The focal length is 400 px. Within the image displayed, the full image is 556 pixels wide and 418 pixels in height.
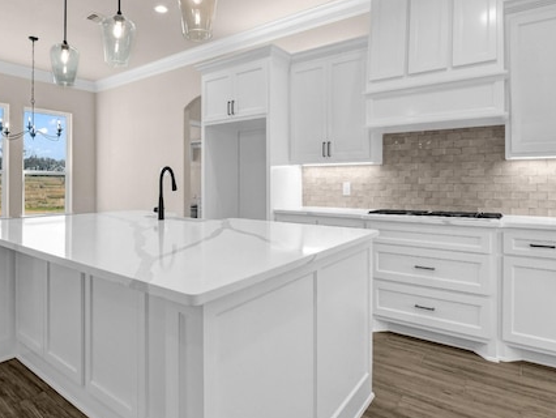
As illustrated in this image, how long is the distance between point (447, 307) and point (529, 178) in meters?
1.17

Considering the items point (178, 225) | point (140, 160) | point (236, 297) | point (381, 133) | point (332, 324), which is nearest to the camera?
point (236, 297)

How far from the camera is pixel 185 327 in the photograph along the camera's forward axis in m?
1.10

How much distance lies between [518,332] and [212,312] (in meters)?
2.53

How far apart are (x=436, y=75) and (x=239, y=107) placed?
185 cm

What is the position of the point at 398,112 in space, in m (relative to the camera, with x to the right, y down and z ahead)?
(0.95, -0.78, 3.24)

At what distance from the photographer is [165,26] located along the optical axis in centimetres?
424

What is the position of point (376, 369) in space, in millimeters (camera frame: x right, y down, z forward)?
(608, 1007, 2706)

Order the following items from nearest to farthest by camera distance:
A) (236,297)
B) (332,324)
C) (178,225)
(236,297) → (332,324) → (178,225)

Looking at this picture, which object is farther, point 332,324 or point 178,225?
point 178,225

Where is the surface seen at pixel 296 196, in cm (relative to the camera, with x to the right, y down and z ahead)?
(18, -14, 426)

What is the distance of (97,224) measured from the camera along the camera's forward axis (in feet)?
7.34

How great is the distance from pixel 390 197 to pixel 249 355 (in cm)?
281

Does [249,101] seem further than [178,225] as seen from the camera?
Yes

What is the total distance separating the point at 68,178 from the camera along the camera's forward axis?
631 cm

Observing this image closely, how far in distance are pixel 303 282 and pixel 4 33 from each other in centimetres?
489

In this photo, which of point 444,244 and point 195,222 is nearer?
point 195,222

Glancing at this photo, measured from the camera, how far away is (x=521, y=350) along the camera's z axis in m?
2.91

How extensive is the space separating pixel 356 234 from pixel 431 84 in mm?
1687

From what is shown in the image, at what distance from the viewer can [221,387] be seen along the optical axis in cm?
116

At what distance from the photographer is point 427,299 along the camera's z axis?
10.3ft

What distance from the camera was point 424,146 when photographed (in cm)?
359

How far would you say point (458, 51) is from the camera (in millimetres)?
2952
